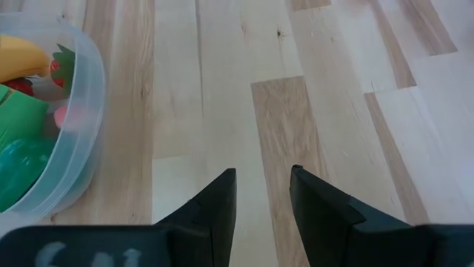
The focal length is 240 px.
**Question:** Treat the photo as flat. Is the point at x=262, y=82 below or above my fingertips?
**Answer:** above

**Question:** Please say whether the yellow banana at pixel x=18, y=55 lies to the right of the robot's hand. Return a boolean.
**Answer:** false

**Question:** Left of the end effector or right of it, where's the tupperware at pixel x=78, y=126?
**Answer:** left

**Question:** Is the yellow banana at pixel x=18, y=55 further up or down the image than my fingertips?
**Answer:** up

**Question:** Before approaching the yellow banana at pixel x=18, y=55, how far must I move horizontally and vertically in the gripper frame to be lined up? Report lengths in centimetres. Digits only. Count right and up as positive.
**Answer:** [-17.9, 5.1]

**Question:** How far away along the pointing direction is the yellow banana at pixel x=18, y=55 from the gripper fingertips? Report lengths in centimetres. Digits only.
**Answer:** 9.5

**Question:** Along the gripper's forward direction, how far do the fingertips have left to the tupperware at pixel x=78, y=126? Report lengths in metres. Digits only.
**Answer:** 0.051

